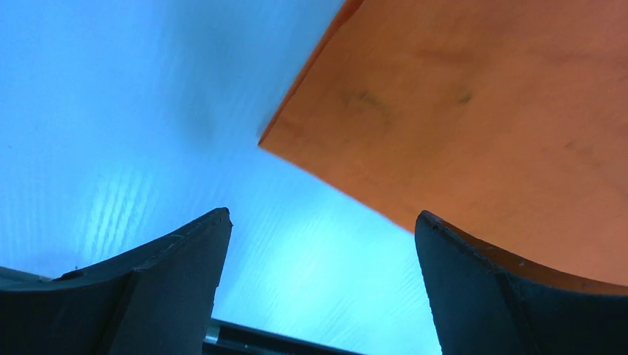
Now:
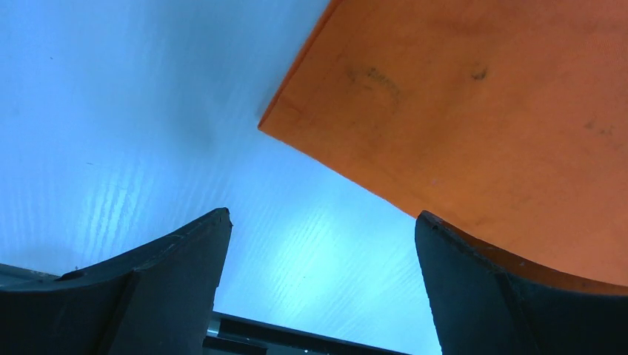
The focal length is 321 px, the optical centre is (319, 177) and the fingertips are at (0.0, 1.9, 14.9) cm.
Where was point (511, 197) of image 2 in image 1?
[498, 211]
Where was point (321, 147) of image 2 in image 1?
[317, 163]
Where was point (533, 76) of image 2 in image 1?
[515, 100]
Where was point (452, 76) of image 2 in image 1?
[439, 99]
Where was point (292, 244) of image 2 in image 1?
[290, 254]
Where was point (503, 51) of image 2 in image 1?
[485, 77]
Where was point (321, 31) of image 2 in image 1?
[317, 58]
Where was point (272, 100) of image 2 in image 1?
[271, 119]
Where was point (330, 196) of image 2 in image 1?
[326, 209]
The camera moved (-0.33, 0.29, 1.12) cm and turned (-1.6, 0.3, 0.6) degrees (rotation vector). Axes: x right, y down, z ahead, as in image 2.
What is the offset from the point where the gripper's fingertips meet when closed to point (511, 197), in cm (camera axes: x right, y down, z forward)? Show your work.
Same point in image 1: (498, 211)
Lens distortion: small
With the camera's turn undone = (498, 211) rotated by (1.6, -0.3, -0.6) degrees = (496, 200)
Shift in x = 496 − 511 = -15 px
Pixels from centre = 496 − 319 = 177 px
Depth = (focal length × move right − pixels from centre × move ahead) ÷ shift = (321 × (-0.33) − 177 × 1.12) ÷ (-15) = (-105.93 − 198.24) ÷ (-15) = -304.17 ÷ (-15) = 20.3 cm
Right of the camera ≈ 12.3 cm
Down from the camera ≈ 1.3 cm
Offset = (right, down, depth) − fingertips = (12.3, 1.3, 20.3) − (0.0, 1.9, 14.9) = (12.3, -0.6, 5.4) cm
If I closed now, would that point be between the fingertips? no
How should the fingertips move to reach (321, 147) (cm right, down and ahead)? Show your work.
Same point in image 1: (317, 163)
Lens distortion: small
With the camera's turn undone = (317, 163) rotated by (1.6, -0.3, -0.6) degrees = (315, 154)
Shift in y = 154 − 147 = 7 px, too small to triangulate
Depth ≈ 17.4 cm
Right of the camera = (x − centre x) × depth ÷ focal length = (321 − 319) × 17.4 ÷ 321 = 0.1 cm
Down from the camera = (y − centre y) × depth ÷ focal length = (147 − 177) × 17.4 ÷ 321 = -1.6 cm
Offset = (right, down, depth) − fingertips = (0.1, -1.6, 17.4) − (0.0, 1.9, 14.9) = (0.1, -3.5, 2.5) cm
If I closed now, would that point be between the fingertips? no
